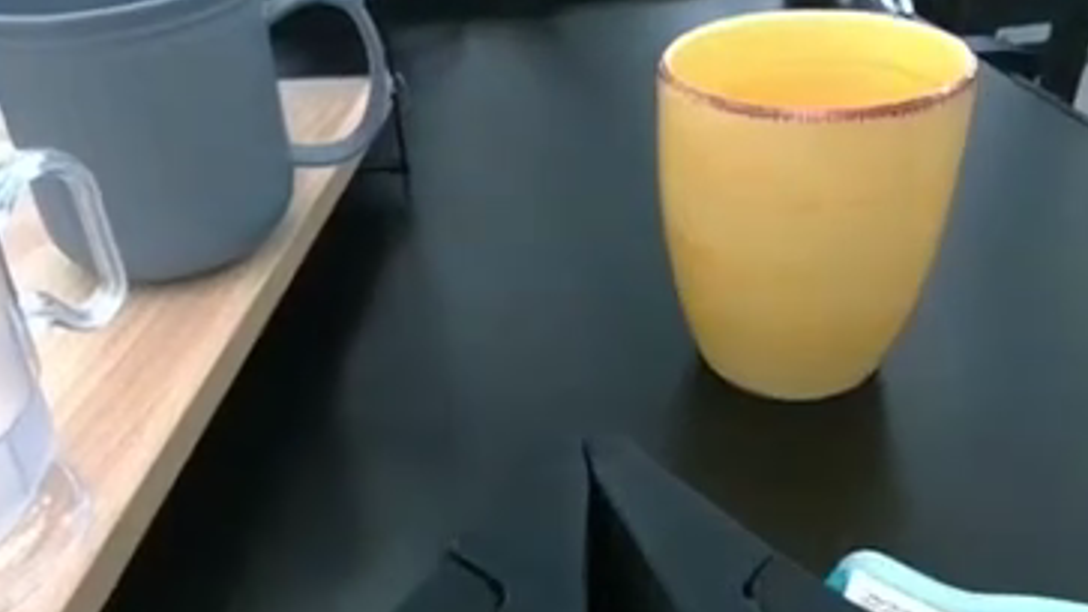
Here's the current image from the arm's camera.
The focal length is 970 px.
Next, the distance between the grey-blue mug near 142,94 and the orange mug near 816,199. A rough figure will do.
roughly 19 cm
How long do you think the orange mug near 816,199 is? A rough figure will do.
roughly 12 cm
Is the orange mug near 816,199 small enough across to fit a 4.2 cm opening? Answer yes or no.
no
